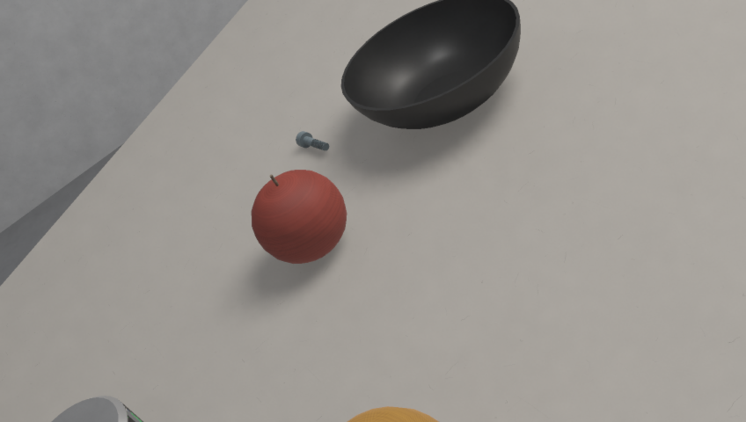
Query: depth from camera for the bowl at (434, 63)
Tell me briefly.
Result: Estimated at 0.716 m.
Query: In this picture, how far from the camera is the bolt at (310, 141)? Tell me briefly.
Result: About 0.710 m.
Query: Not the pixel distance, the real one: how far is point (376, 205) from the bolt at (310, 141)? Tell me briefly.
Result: About 0.131 m apart.
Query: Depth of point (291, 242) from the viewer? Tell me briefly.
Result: Looks like 0.555 m.
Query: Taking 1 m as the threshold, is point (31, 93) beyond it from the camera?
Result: Yes.
